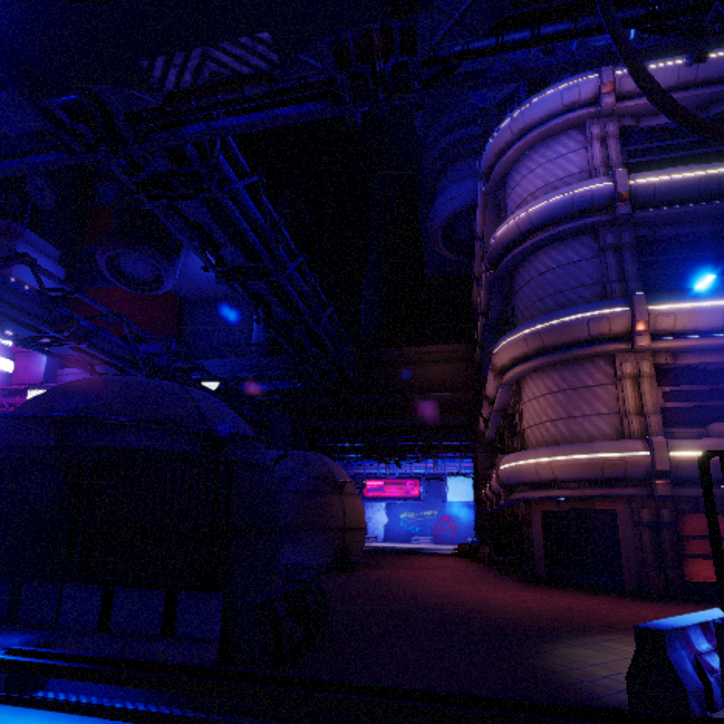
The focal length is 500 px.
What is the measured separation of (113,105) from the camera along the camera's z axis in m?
8.14

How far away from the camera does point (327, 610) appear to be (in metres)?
10.9

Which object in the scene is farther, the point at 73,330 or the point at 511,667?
the point at 73,330

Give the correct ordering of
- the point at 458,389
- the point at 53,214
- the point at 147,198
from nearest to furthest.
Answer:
the point at 147,198, the point at 458,389, the point at 53,214

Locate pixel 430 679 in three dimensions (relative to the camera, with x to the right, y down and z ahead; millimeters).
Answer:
(874, 4114, 6164)

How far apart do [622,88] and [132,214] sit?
31.8 m

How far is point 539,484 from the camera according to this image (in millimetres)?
17438

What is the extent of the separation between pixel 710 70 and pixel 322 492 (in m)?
21.0

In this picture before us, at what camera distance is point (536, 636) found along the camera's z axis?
8.97 meters

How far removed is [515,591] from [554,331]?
28.6ft

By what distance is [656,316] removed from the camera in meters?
16.6

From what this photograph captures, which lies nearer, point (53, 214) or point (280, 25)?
point (280, 25)

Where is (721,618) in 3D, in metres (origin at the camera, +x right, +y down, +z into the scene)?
(4.59, 3.31, 6.47)

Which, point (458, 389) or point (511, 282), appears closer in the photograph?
point (511, 282)

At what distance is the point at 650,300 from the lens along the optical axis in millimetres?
16865

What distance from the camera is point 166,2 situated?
425 centimetres

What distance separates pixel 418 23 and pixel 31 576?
9.54 meters

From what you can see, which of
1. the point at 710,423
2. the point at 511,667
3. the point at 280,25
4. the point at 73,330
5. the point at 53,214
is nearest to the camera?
the point at 280,25

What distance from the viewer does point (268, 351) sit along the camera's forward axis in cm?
4105

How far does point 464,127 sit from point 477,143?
1.49m

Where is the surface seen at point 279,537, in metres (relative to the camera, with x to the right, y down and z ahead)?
(-2.02, 4.26, 11.52)

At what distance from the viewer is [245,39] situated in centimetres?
456

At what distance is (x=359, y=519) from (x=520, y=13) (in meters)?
18.6
